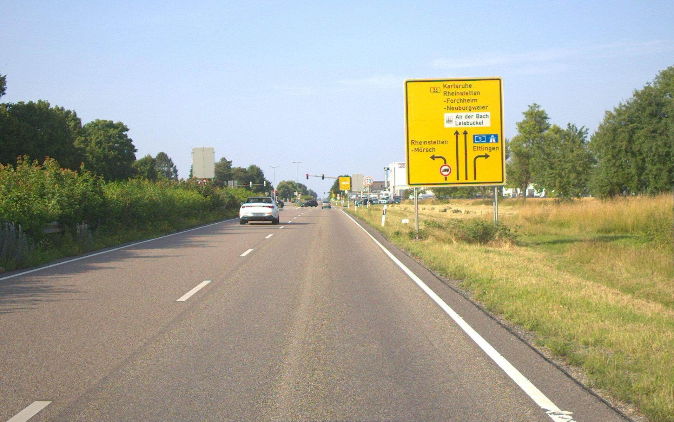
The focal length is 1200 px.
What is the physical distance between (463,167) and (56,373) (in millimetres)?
27217

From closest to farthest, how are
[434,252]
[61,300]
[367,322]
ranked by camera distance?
[367,322] < [61,300] < [434,252]

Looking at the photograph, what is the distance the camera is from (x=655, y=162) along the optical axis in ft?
262

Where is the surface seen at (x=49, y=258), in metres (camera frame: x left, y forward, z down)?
(5.86, 24.71, 1.06)

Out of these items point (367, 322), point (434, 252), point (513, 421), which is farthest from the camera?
point (434, 252)

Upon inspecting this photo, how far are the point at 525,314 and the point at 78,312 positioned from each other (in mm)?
5583

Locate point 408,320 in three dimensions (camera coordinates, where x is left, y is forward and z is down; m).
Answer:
(-0.88, 14.39, 1.35)

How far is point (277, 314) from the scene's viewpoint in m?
14.9

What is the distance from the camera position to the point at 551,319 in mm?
14841

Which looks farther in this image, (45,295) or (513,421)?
(45,295)

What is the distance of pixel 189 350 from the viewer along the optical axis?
1154 cm

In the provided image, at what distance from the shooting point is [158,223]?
139ft

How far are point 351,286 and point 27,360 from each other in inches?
356

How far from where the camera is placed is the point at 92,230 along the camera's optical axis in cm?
3045

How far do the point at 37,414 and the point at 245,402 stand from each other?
1496mm

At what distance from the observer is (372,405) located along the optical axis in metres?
8.69

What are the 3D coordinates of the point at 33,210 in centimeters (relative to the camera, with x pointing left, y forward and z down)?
(657, 2618, 8)

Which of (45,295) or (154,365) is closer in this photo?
(154,365)

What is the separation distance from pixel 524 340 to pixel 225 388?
13.8ft

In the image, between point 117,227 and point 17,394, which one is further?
point 117,227

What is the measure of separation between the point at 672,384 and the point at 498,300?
7.01 metres

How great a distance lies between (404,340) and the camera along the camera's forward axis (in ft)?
41.1

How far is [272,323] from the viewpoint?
1396 centimetres
